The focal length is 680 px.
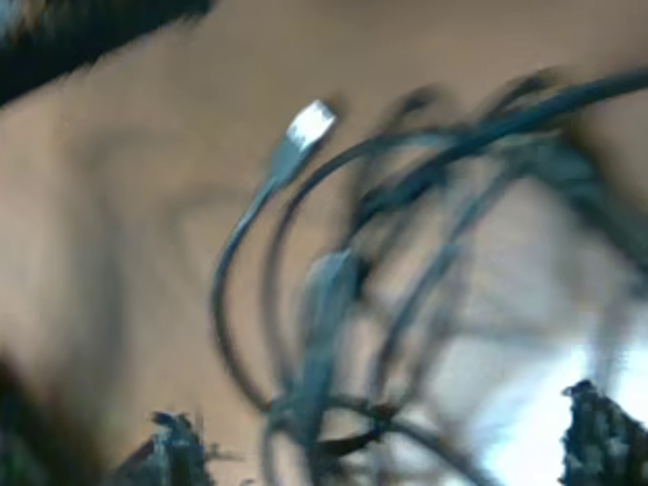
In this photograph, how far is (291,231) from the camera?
11.74 inches

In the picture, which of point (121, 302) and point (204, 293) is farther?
point (121, 302)

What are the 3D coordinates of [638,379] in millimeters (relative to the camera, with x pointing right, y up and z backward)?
(96, -41, -200)

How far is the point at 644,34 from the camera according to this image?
0.657ft

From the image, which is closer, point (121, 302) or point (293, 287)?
point (293, 287)

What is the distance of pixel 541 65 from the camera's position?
22.3cm

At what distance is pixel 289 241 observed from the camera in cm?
29.9

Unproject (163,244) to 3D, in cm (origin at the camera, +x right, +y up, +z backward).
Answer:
(-8.4, 0.0, -36.1)

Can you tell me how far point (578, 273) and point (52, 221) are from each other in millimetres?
339

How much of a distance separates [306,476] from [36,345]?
23.9 cm

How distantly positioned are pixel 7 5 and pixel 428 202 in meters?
0.155

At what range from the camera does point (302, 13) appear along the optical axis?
11.73 inches

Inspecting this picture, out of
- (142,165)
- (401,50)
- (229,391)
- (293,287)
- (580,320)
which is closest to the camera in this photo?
(580,320)

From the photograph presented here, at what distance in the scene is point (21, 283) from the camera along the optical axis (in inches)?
18.19

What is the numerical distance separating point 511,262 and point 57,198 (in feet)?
1.026

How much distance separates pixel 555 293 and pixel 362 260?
81 millimetres

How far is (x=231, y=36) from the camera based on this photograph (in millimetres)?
329

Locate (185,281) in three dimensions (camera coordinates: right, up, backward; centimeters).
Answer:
(-6.9, -1.9, -34.6)

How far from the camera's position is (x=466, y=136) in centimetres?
24.1

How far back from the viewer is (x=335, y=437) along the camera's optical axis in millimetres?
279

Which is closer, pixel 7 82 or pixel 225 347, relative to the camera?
pixel 7 82

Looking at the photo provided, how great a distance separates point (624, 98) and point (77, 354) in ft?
1.102

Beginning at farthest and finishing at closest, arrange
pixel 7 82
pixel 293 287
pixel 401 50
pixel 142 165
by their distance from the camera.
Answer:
pixel 142 165 → pixel 293 287 → pixel 401 50 → pixel 7 82
